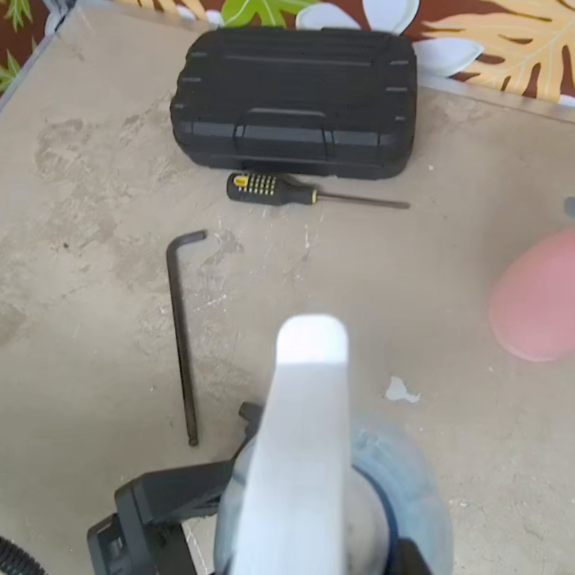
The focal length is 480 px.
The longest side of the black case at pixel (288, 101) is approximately 24 centimeters.
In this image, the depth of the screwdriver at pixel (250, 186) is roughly 49 centimeters.
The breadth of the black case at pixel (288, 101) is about 14 centimeters.
